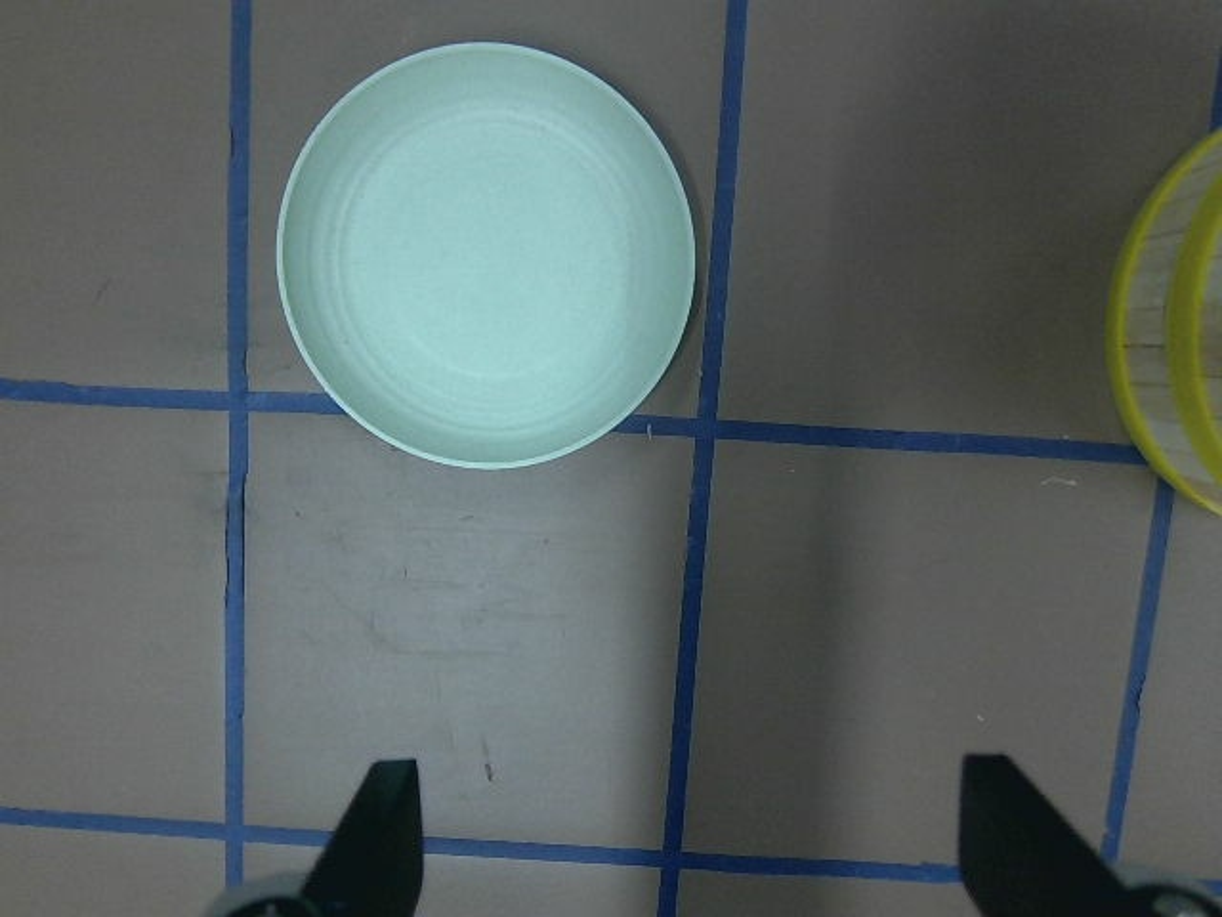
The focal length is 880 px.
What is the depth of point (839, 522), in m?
0.47
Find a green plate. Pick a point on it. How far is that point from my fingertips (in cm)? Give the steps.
Where the fingertips would meet: at (684, 778), depth ≈ 16.0 cm
Green plate: at (487, 253), depth ≈ 44.3 cm
Ahead = object depth - fingertip depth = 44.3 - 16.0 = 28.3 cm
Right of the fingertips ≈ -7.8 cm
Down from the fingertips ≈ -16.1 cm
Total distance = sqrt(ahead^2 + right^2 + down^2) = sqrt(28.3^2 + (-7.8)^2 + (-16.1)^2) = 33.5 cm
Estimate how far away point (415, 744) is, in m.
0.48
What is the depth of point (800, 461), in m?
0.46
